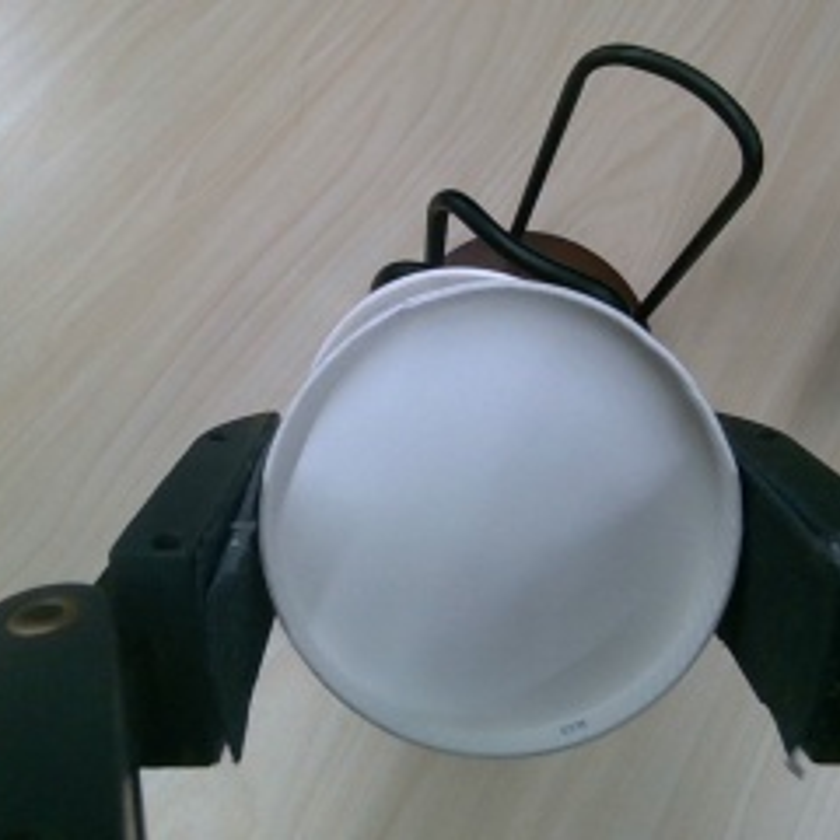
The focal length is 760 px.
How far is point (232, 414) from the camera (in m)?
0.319
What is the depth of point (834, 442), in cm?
33.3
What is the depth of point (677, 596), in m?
0.084
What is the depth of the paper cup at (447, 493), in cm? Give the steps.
Actual size ~ 5.2 cm
Endpoints: (289, 414), (712, 625)
Apparent size = sqrt((712 - 289)**2 + (625 - 414)**2) = 473 px
Distance = focal length * actual size / apparent size = 760 * 5.2 / 473 = 8.4 cm
